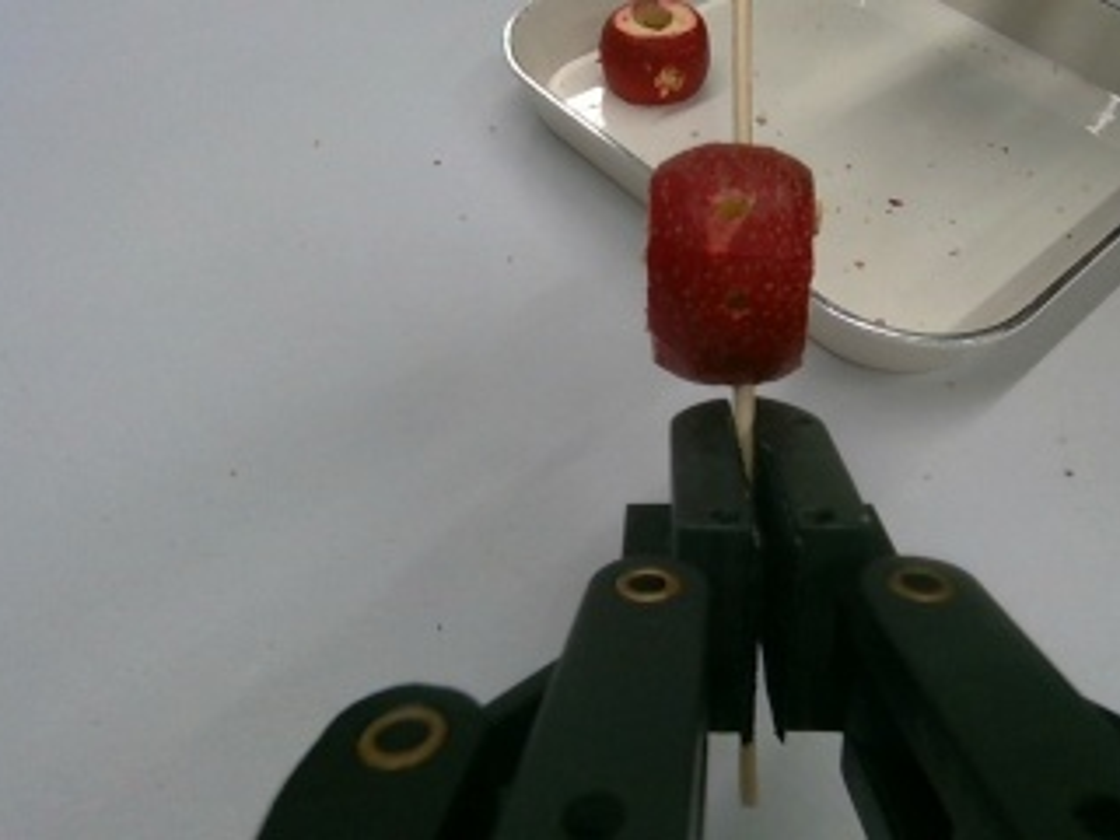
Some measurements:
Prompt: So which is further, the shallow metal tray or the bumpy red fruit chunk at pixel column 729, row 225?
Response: I think the shallow metal tray.

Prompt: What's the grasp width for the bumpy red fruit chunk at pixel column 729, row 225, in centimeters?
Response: Roughly 1.7 cm.

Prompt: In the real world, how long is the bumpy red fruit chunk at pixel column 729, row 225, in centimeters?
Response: Approximately 2.5 cm.

